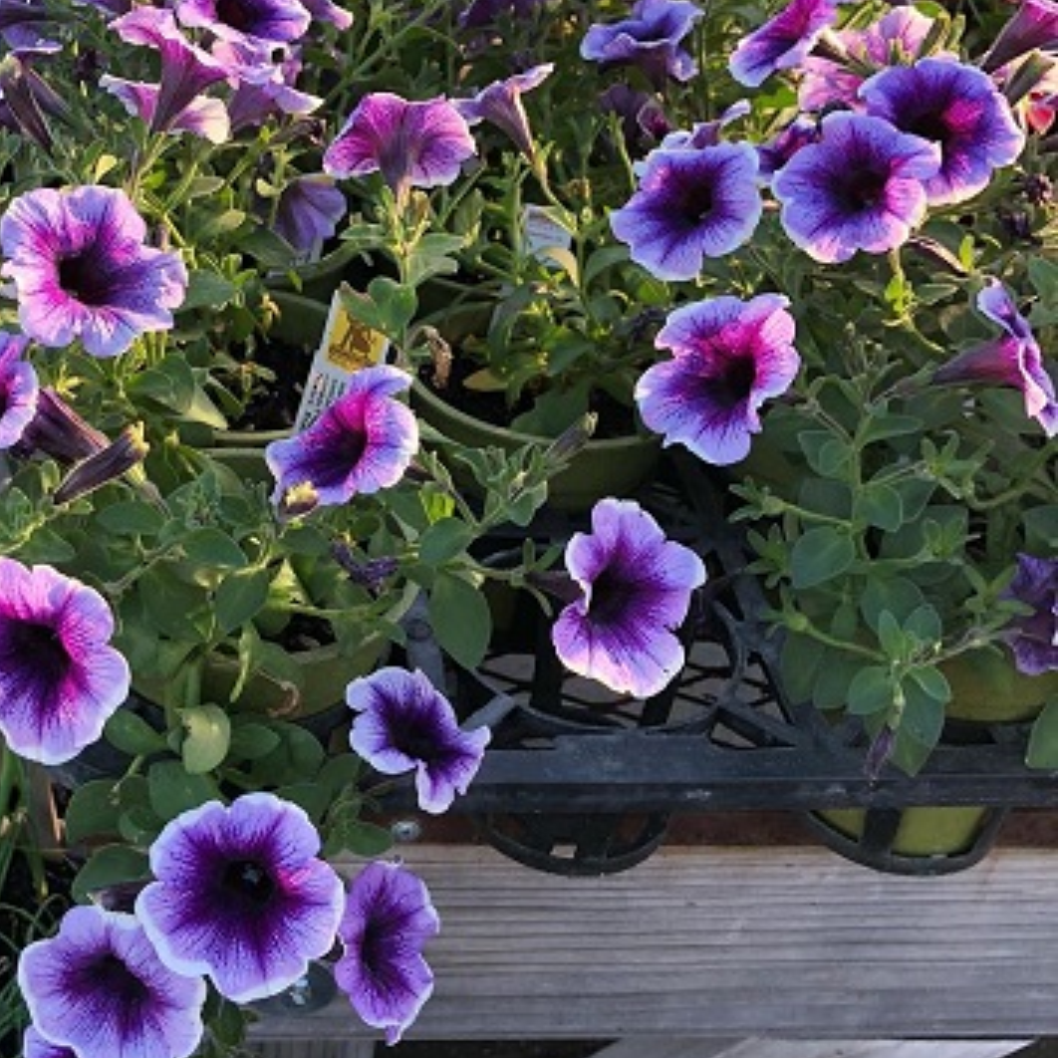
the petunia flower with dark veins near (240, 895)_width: 0.066 m
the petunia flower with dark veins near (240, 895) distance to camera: 0.956 m
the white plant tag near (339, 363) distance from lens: 1.103 m
